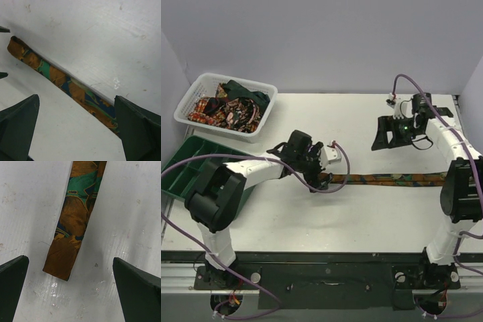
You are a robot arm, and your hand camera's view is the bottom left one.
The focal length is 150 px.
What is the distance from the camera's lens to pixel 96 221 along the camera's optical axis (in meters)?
0.181

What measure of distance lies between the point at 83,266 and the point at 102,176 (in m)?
0.113

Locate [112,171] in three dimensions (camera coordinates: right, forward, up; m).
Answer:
(0.039, 0.179, 0.085)

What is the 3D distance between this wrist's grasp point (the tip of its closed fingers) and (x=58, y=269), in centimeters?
3.3

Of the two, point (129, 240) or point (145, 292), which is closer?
point (145, 292)

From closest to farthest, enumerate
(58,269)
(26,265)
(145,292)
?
(145,292)
(26,265)
(58,269)

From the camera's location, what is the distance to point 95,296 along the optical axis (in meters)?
0.185

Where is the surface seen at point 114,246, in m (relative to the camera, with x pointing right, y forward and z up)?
(0.042, 0.183, -0.007)

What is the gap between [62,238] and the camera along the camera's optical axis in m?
0.171

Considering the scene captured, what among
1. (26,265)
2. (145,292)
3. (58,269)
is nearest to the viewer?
(145,292)

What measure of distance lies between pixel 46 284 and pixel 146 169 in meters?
0.189

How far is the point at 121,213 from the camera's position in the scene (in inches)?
7.14

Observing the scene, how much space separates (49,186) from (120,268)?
0.420 feet

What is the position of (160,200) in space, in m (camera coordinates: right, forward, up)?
(0.098, 0.181, 0.050)

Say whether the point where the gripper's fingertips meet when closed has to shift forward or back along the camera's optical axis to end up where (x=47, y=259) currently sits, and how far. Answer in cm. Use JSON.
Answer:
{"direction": "forward", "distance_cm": 2.5}

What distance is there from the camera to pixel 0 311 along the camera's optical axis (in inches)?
3.71

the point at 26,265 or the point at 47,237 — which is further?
the point at 47,237

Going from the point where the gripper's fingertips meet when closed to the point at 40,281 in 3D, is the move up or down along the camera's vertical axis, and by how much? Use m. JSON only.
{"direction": "down", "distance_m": 0.033}

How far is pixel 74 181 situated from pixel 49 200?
0.039 m

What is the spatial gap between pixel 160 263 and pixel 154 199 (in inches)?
3.16

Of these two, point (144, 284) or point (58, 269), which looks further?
point (58, 269)

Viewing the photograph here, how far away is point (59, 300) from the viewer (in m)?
0.185

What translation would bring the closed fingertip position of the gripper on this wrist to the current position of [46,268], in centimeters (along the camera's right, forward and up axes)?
(-3.1, 2.6, -1.4)

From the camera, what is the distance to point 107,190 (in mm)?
180

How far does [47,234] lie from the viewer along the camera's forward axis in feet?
0.595

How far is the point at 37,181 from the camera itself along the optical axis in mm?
179

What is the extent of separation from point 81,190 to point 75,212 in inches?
1.02
